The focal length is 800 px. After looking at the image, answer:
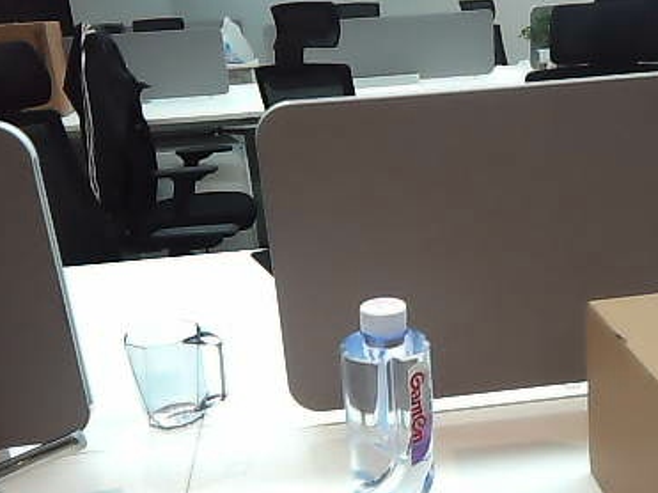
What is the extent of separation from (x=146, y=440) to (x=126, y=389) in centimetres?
14.8

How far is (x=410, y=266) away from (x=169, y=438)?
1.063 ft

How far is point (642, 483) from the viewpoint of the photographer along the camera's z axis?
1.883ft

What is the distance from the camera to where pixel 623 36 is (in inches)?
84.39

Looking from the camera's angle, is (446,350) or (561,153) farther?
(446,350)

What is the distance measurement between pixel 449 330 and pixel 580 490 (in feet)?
0.701

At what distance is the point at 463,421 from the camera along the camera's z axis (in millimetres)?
845

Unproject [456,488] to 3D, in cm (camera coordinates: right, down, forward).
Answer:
(11.8, 22.5, 72.6)

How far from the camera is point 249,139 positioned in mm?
3802

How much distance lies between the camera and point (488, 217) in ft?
2.609

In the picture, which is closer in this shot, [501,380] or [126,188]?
[501,380]

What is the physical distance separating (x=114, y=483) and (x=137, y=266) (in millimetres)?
767

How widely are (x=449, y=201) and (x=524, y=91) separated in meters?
0.124

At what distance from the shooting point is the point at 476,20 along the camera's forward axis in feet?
14.548

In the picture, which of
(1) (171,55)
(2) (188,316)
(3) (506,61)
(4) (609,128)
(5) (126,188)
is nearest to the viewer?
(4) (609,128)

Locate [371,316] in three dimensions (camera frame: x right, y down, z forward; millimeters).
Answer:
(28, 47, 535)

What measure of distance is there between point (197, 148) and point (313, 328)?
3.000 m

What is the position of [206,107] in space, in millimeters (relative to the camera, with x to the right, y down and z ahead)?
(-584, -667, 4036)

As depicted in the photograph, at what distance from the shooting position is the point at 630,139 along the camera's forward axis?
776mm

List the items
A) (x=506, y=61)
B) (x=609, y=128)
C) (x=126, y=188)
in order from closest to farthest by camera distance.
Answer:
1. (x=609, y=128)
2. (x=126, y=188)
3. (x=506, y=61)

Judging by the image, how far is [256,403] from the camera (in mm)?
939

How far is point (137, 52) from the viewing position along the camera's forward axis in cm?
426.2

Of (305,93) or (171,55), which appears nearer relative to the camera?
(305,93)
